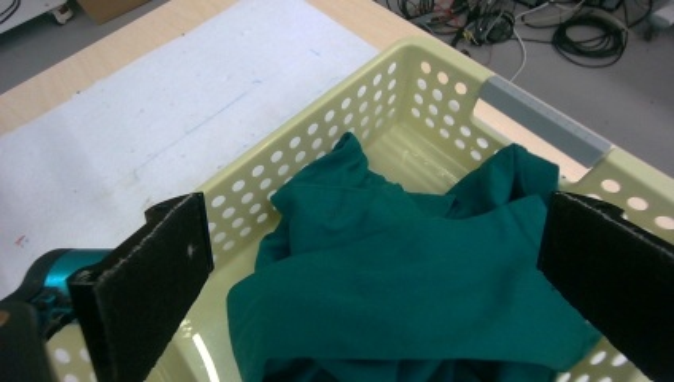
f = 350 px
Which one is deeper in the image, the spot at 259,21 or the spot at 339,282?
The spot at 259,21
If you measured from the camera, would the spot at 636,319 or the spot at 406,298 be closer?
The spot at 636,319
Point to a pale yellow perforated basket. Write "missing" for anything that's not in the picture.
374,102
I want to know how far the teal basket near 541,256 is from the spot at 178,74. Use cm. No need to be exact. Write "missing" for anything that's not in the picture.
missing
